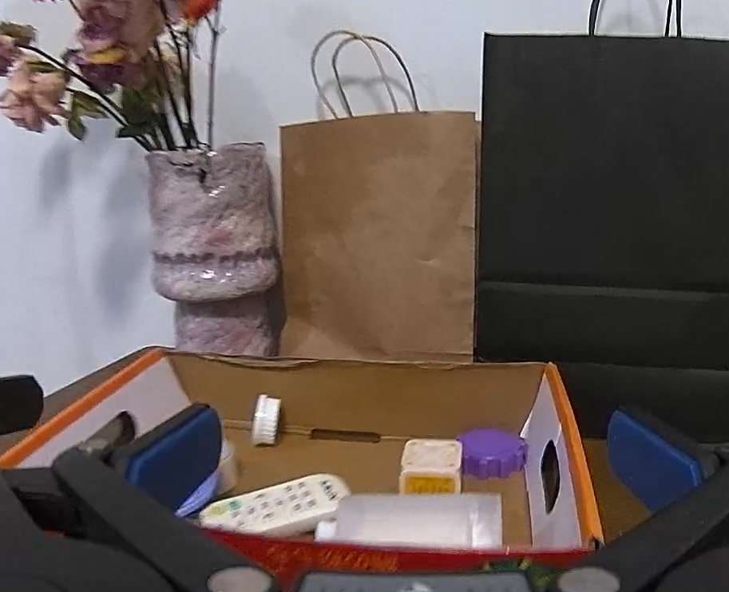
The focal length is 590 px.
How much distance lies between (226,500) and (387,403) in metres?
0.160

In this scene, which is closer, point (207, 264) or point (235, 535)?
point (235, 535)

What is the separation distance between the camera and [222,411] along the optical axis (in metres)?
0.502

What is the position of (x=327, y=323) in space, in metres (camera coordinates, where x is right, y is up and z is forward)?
(-0.036, -0.027, 0.584)

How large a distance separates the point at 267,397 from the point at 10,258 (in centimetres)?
63.9

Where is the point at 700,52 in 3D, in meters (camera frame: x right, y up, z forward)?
(0.250, 0.183, 0.367)

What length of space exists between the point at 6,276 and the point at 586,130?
0.902 meters

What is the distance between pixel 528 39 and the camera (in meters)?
0.419

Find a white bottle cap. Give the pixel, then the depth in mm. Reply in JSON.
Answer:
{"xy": [266, 418], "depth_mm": 463}

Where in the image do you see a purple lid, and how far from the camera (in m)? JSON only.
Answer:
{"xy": [492, 452], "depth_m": 0.418}

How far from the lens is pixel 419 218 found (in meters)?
0.522

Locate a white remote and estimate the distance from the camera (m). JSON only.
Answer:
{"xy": [280, 504], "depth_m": 0.351}

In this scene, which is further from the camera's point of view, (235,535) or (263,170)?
(263,170)

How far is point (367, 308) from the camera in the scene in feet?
1.813

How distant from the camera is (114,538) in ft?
0.223

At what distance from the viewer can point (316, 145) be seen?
1.857 feet

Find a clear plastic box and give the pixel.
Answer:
(420,520)

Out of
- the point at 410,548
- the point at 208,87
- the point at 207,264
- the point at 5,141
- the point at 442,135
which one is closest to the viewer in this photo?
the point at 410,548

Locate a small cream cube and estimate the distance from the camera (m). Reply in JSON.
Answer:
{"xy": [432, 466], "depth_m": 0.369}

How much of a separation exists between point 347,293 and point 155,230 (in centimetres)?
20.3

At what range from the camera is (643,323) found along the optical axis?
0.426 meters

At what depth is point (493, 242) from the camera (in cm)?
46.0
